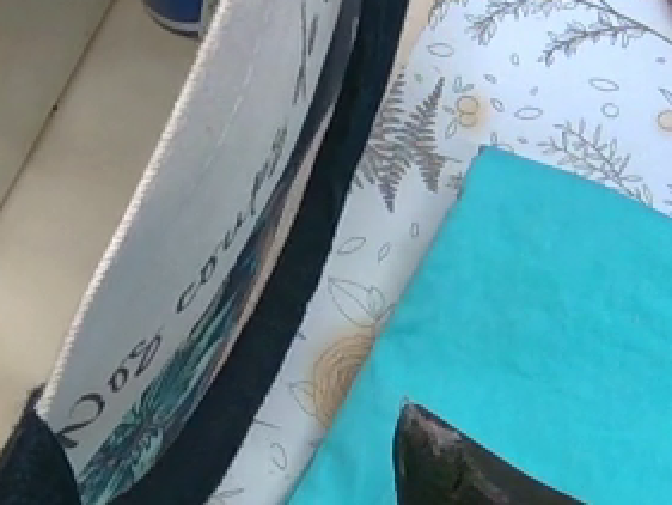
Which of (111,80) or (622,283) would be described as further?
(111,80)

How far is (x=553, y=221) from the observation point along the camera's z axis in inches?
14.01

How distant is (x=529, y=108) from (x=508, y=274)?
3.38 inches

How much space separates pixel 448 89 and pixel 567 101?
0.048m

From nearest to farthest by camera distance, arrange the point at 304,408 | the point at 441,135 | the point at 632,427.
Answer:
the point at 632,427
the point at 304,408
the point at 441,135

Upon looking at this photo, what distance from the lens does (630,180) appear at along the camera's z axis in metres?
0.399

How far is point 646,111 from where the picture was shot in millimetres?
405

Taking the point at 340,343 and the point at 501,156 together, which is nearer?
the point at 501,156

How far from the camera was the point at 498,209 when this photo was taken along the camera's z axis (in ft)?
1.170

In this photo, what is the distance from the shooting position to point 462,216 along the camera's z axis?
35.7cm

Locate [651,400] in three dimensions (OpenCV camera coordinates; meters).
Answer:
(0.109, 0.052, 0.347)

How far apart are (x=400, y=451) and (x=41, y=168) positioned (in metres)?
0.297

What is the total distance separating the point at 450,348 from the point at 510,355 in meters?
0.021

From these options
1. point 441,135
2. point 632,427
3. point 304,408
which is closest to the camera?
point 632,427

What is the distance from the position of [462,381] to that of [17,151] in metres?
0.208

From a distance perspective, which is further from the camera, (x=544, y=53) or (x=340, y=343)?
(x=544, y=53)

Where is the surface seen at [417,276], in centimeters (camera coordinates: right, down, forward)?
(2.9, 0.9, 35.7)

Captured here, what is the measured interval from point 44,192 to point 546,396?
221 millimetres

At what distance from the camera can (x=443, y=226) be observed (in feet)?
1.174

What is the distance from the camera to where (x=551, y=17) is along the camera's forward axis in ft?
1.361

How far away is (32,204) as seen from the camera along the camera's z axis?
0.398 metres

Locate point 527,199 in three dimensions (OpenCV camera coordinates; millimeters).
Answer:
(68, -19, 357)

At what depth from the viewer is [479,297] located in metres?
0.354
